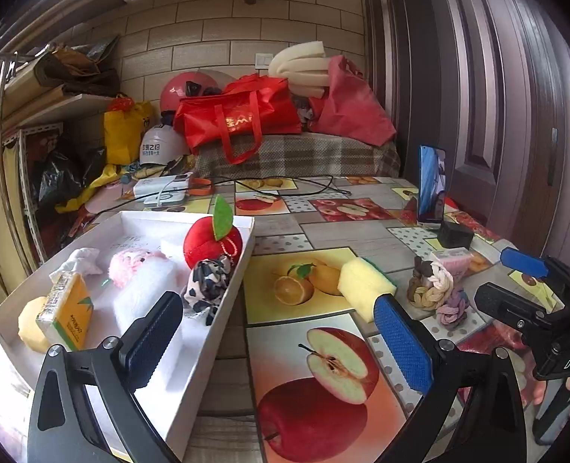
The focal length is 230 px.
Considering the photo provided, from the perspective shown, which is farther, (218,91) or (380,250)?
(218,91)

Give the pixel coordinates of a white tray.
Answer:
[240,272]

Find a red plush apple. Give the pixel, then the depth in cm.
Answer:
[210,242], 22.7 cm

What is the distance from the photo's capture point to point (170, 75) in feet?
2.583

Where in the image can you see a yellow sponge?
(28,325)

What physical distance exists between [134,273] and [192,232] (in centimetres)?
7.8

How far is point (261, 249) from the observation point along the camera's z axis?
1.056ft

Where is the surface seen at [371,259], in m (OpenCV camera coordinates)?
(0.121, 0.039, 0.305)

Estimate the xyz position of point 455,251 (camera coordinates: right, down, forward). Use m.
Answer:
(0.213, 0.024, 0.232)

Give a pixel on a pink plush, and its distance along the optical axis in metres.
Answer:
[131, 265], 0.194 metres

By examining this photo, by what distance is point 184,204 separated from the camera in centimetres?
47.6

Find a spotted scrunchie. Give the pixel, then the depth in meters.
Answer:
(210, 283), 0.174 meters

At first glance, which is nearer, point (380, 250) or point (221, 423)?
point (221, 423)

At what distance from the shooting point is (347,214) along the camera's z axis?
44.6cm

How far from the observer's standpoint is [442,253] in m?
0.227

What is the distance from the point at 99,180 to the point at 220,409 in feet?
2.942

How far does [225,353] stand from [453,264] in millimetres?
260

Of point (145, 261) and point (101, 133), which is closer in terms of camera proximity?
point (145, 261)

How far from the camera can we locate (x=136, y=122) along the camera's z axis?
2.210 feet

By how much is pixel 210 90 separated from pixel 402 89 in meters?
0.749

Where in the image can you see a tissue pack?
(69, 310)

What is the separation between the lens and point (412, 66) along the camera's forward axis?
0.620m

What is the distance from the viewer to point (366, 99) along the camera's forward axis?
0.685 meters
